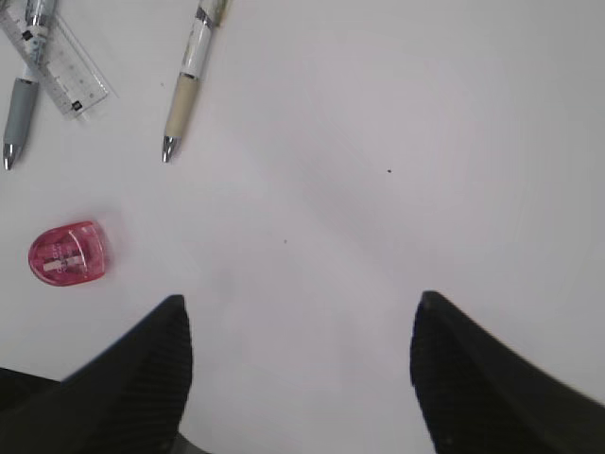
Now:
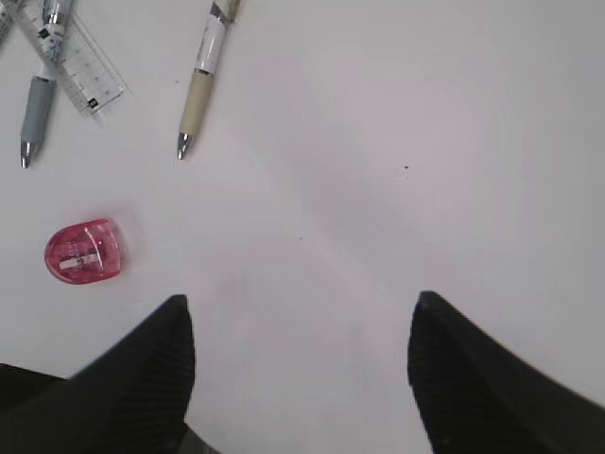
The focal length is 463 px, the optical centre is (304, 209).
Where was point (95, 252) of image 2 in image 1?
[79, 254]
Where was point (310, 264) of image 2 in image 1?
[294, 266]
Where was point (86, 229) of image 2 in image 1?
[70, 231]
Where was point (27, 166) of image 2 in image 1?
[10, 168]
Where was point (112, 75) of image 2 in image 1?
[97, 77]
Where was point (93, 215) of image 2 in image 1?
[77, 217]
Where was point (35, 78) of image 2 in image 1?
[18, 79]
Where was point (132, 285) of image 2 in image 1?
[117, 286]
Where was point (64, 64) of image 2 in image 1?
[48, 66]
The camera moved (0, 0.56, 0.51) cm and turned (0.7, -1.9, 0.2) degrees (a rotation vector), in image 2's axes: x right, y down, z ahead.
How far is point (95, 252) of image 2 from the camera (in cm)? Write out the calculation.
In image 1: (79, 254)
Lens distortion: small
Corrected for the turn = (79, 254) rotated by (-0.7, 1.9, -0.2) degrees = (98, 260)
Shift in y = 260 - 252 = 8 px, too small to triangulate
Estimated depth ≈ 28.1 cm
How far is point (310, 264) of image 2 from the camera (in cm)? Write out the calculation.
In image 1: (294, 266)
Lens distortion: small
Corrected for the turn = (294, 266) rotated by (-0.7, 1.9, -0.2) degrees = (310, 272)
Shift in y = 272 - 264 = 8 px, too small to triangulate
Estimated depth ≈ 29.4 cm
